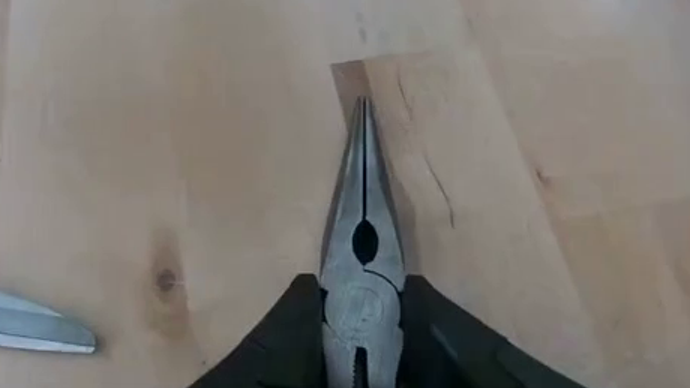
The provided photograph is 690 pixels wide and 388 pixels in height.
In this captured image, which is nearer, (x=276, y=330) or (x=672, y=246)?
(x=276, y=330)

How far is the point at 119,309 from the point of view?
0.299 feet

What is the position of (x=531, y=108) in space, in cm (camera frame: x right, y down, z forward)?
(4.3, -2.0, 11.6)

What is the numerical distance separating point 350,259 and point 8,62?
9.0cm

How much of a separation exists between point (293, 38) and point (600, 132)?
75 millimetres

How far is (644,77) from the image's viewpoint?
0.12 metres

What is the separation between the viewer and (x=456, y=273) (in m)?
0.10

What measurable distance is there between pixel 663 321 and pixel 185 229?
99 mm

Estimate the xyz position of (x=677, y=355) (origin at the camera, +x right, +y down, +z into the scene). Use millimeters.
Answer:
(66, 32, 98)

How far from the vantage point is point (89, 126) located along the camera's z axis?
10.4 cm

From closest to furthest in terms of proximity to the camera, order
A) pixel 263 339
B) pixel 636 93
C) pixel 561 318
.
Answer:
pixel 263 339 < pixel 561 318 < pixel 636 93

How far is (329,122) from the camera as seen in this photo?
4.30 inches

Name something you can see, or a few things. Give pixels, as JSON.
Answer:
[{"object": "grey needle-nose pliers", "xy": [359, 270]}]

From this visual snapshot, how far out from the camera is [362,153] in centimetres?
10.4

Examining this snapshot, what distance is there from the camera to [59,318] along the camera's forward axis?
0.09 metres

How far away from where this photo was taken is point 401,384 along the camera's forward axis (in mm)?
92

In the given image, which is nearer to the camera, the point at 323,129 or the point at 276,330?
the point at 276,330
